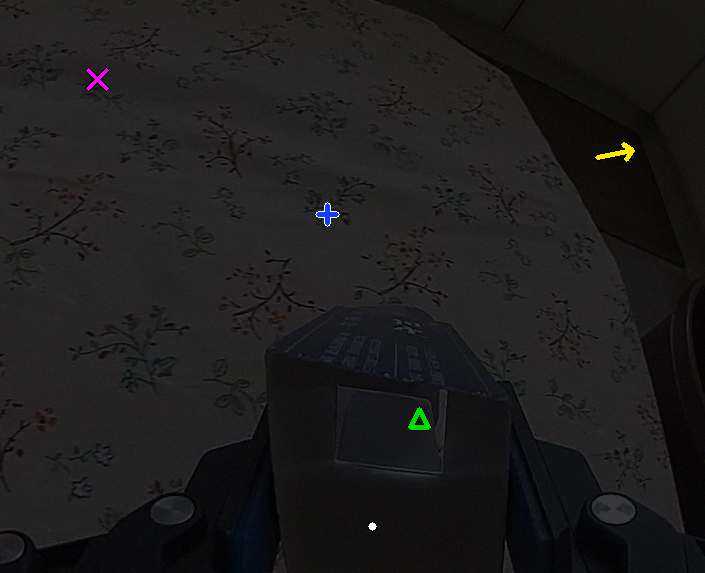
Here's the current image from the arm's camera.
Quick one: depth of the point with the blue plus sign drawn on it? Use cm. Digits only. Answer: 35.2
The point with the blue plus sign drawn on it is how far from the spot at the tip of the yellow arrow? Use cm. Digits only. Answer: 104.9
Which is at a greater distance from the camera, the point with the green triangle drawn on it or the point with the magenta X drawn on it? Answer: point with the magenta X drawn on it
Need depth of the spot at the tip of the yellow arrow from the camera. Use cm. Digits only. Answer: 114.8
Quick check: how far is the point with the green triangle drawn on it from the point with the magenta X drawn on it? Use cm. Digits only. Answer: 34.5
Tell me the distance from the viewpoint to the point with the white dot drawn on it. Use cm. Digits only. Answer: 8.4
